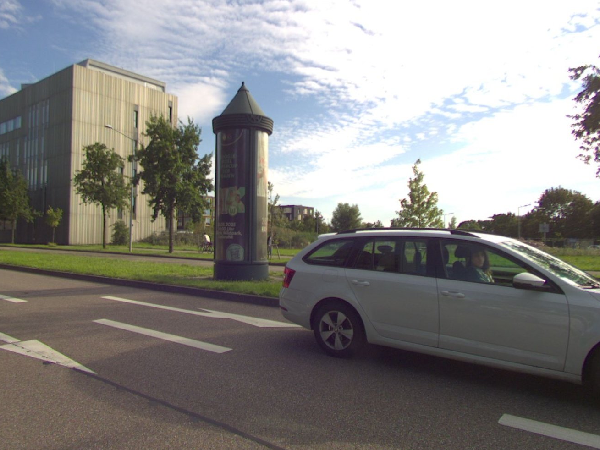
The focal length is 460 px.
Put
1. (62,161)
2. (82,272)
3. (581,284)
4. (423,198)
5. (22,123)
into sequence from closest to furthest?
(581,284) < (82,272) < (423,198) < (62,161) < (22,123)

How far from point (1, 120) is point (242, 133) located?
255 ft

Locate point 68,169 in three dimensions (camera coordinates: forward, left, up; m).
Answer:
(57.37, 30.69, 7.17)

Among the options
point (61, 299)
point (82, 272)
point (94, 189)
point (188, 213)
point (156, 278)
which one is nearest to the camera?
point (61, 299)

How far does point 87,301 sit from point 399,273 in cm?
689

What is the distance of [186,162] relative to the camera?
35.2 meters

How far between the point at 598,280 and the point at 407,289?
64.3 inches

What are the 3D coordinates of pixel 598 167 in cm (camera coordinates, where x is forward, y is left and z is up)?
(2229, -1325, 249)

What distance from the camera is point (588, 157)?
21081 mm

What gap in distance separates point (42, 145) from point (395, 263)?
69.3 metres

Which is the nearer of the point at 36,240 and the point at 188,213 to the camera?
the point at 188,213

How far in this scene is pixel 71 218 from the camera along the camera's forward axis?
2244 inches

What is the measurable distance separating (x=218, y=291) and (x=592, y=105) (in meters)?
16.1

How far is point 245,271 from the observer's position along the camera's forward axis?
1183 centimetres

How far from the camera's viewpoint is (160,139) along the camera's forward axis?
33.3 metres

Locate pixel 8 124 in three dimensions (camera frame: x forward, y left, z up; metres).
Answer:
(69.59, 47.55, 16.01)

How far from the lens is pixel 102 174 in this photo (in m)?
38.6

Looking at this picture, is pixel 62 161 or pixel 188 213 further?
pixel 62 161

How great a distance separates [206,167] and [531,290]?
3342 cm

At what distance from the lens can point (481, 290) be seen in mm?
4520

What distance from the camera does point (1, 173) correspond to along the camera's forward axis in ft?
194

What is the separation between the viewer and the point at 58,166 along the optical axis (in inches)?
2318
